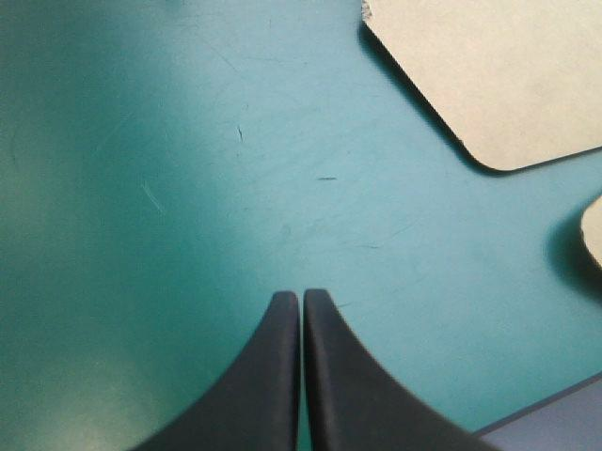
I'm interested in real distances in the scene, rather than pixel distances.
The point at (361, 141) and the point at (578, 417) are 15.7 centimeters apart.
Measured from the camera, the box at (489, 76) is 25.2 centimeters away.
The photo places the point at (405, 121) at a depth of 24.5 centimeters.
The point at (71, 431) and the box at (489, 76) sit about 26.5 centimeters from each other.
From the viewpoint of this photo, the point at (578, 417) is 20.1 centimeters away.
